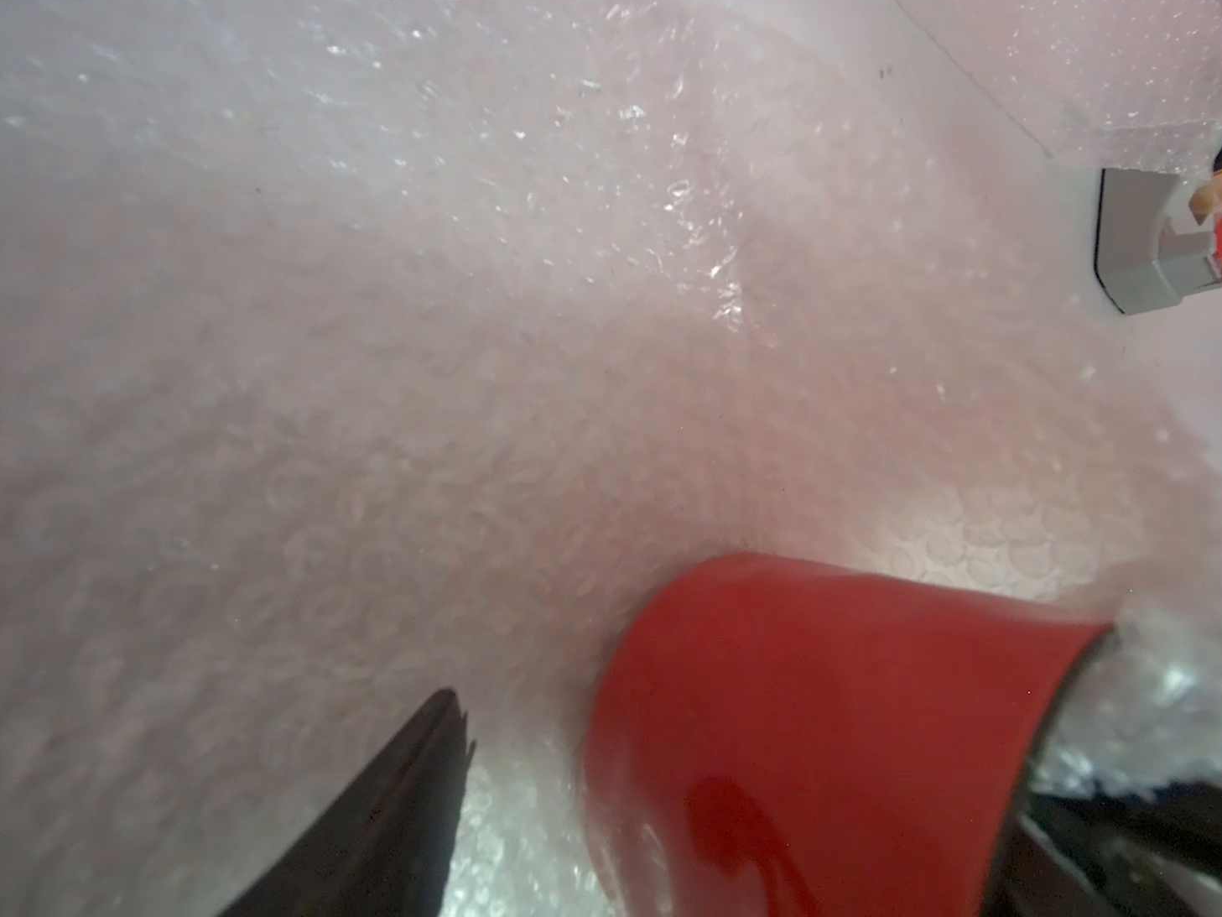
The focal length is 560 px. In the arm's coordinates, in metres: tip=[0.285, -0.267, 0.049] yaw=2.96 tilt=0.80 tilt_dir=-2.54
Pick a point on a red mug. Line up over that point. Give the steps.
Red mug: pixel (810, 696)
Spot straight below the gripper: (568, 664)
Gap right in the picture ≈ 0.015 m
Gap up in the picture ≈ 0.008 m, after correcting for the viewing angle (in raw pixels, the point is below the landing spot)
Picture right, in the arm's axes = (cos(yaw), sin(yaw)) = (cos(2.96), sin(2.96)) = (-0.984, 0.181)
Picture up, in the arm's axes = (-sin(yaw), cos(yaw)) = (-0.181, -0.984)
Move = gap right × picture right + gap up × picture up = 0.015 × (-0.984, 0.181) + 0.008 × (-0.181, -0.984) = (-0.016, -0.005) m
New position = tip + move = (0.285, -0.267) + (-0.016, -0.005) = (0.269, -0.272) m
Length of the move = √((-0.016)² + (-0.005)²) = 0.017 m
Already lined up (within 0.02 m)? 0.017 < 0.02, so yes
